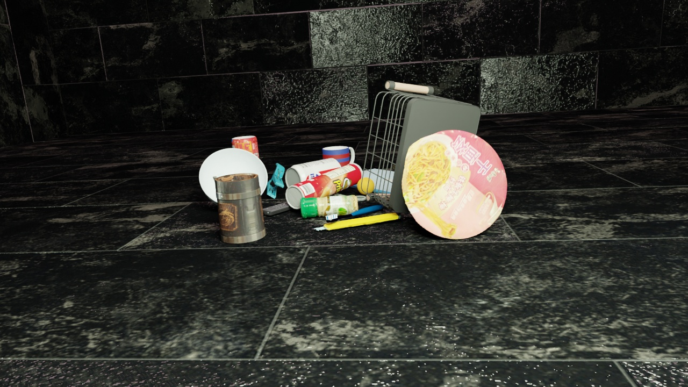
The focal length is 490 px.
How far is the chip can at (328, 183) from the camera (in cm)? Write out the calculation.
Edge pixels: (286, 200), (362, 172)
Real size across the view ≈ 17.8 cm
Size in pixels = √((362 - 286)² + (200 - 172)²) = 81 px
Depth = focal length · real size / size in pixels = 490 · 17.8 / 81 = 107.7 cm
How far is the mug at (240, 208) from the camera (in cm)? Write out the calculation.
Edge pixels: (235, 173), (243, 243)
Real size across the view ≈ 12.4 cm
Size in pixels = √((243 - 235)² + (243 - 173)²) = 70 px
Depth = focal length · real size / size in pixels = 490 · 12.4 / 70 = 86.8 cm
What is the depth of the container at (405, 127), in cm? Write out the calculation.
Edge pixels: (434, 88), (384, 205)
Real size across the view ≈ 24.5 cm
Size in pixels = √((434 - 384)² + (205 - 88)²) = 127 px
Depth = focal length · real size / size in pixels = 490 · 24.5 / 127 = 94.5 cm
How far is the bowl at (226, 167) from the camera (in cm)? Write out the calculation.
Edge pixels: (198, 174), (267, 174)
Real size across the view ≈ 15.3 cm
Size in pixels = 267 - 198 = 69 px
Depth = focal length · real size / size in pixels = 490 · 15.3 / 69 = 108.7 cm
